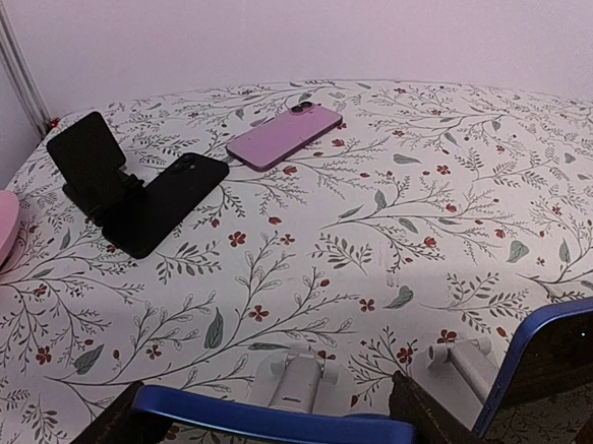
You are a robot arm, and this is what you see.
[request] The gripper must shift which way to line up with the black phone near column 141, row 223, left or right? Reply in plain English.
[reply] Relative to the end effector, the black phone near column 141, row 223 falls on the left.
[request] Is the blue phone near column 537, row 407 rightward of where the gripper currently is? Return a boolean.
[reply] True
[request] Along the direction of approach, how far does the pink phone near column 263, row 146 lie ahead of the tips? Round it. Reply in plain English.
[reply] The forward offset of the pink phone near column 263, row 146 from the gripper's fingertips along the approach axis is 33 cm.
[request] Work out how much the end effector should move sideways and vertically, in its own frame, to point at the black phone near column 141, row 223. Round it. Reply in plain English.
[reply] In the gripper frame, pointing the fingers straight at the black phone near column 141, row 223 calls for a shift of 13 cm to the left and 5 cm down.
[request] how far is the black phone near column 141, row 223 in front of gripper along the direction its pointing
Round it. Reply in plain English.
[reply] In the gripper's forward direction, the gap from the tips to the black phone near column 141, row 223 measures 24 cm.
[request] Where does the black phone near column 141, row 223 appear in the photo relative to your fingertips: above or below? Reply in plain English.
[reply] In the photo, the black phone near column 141, row 223 is above the fingertips.
